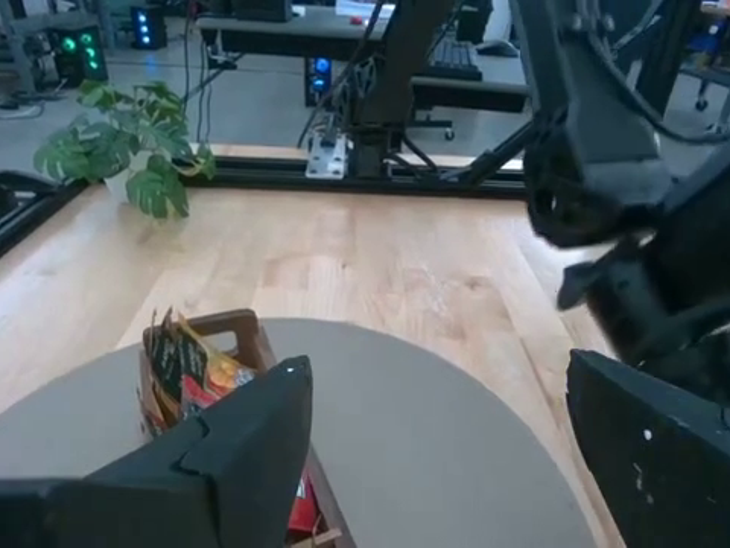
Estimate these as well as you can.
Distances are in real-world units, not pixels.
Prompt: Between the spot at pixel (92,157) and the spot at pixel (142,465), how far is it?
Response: Just about 55.1 cm.

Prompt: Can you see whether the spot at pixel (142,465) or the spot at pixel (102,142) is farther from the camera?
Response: The spot at pixel (102,142) is deeper.

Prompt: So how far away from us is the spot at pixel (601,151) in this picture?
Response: I'd say 24.6 cm.

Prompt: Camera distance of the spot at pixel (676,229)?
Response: I'd estimate 20.6 cm.

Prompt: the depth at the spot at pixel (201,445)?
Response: 6.7 cm.

